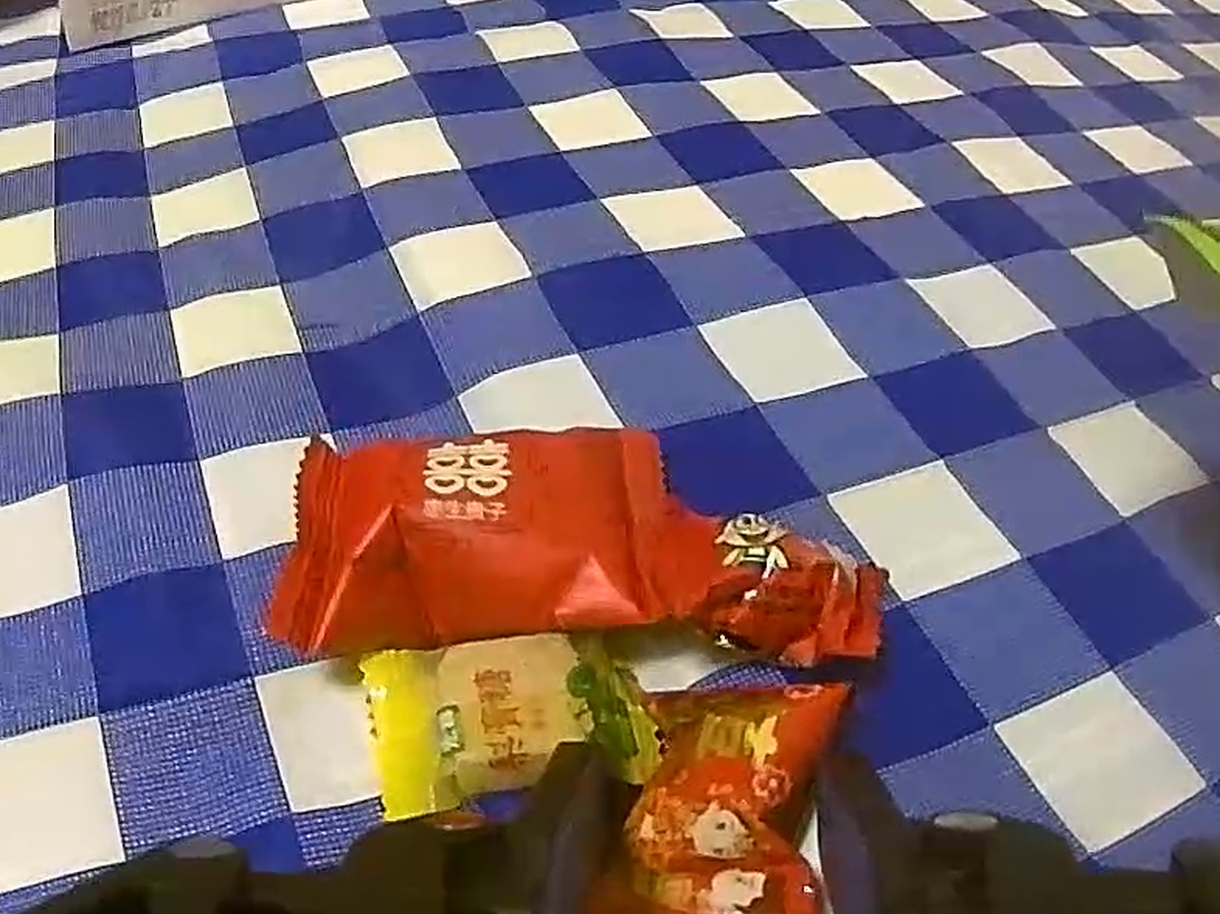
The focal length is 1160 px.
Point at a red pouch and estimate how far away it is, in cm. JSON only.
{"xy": [509, 533], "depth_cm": 17.9}
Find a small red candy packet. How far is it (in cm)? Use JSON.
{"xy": [708, 875], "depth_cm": 14.3}
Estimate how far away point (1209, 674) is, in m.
0.196
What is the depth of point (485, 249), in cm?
26.6
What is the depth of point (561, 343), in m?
0.244
